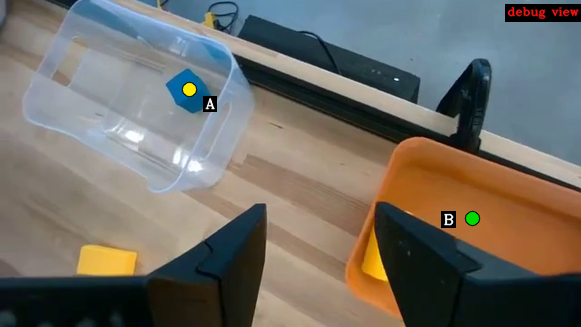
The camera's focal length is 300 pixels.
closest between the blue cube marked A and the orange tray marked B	The orange tray.
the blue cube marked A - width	4 cm.
